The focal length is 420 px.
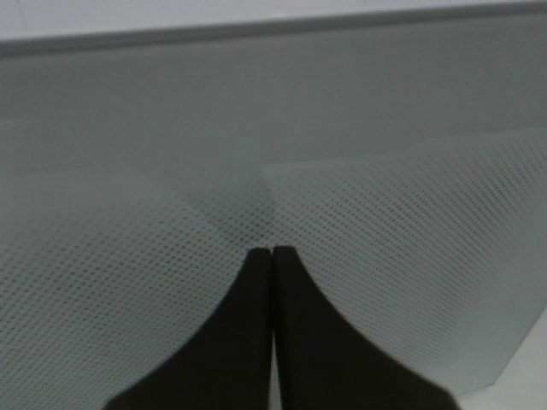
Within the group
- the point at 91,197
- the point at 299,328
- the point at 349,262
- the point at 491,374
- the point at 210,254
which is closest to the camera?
the point at 299,328

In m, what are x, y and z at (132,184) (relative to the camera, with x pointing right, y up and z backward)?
(-0.042, 0.000, -0.126)

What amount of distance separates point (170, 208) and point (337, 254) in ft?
0.223

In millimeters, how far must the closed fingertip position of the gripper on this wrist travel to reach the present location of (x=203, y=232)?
35

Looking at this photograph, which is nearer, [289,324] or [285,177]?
[289,324]

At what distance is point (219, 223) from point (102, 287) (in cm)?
4.3

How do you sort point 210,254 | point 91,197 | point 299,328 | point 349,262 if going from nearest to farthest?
1. point 299,328
2. point 91,197
3. point 210,254
4. point 349,262

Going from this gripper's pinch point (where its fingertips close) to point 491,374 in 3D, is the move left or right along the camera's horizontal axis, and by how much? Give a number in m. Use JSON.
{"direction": "right", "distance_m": 0.133}

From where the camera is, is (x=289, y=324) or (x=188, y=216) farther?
(x=188, y=216)

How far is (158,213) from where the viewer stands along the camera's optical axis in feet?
0.436

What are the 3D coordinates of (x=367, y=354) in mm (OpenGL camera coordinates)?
(16, -27, -69)

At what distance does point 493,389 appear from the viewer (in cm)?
26.9

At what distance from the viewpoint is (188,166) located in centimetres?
12.9

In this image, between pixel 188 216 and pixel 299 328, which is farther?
pixel 188 216

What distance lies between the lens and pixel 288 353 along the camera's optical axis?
7.2 cm

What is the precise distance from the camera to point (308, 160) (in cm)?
14.1

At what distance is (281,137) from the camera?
0.440 feet

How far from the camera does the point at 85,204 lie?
0.410 ft

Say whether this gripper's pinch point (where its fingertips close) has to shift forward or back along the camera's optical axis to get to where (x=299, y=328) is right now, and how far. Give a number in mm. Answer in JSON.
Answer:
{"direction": "back", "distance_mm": 42}

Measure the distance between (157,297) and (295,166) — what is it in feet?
0.218

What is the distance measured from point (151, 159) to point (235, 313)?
59 millimetres

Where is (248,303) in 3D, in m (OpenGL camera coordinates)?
(-0.005, -0.024, -0.088)

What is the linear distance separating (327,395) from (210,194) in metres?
0.087

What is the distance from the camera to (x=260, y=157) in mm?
135

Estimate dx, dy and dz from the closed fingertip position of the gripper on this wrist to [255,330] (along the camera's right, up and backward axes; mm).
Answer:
(-3, 5, 43)

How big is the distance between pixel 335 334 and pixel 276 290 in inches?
0.94

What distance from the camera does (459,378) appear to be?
0.810 ft
